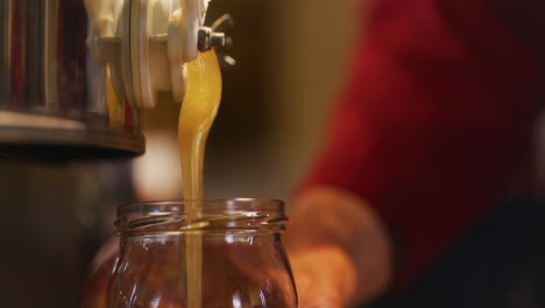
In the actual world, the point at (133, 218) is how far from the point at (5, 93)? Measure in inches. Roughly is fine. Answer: 3 in
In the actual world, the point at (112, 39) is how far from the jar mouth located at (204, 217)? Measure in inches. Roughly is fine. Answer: 3 in
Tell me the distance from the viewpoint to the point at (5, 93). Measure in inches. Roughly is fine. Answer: 14 in
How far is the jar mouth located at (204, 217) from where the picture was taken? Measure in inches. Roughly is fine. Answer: 15 in
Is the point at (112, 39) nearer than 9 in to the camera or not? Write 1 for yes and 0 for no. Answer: 0
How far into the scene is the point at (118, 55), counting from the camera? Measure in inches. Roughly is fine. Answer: 15 in
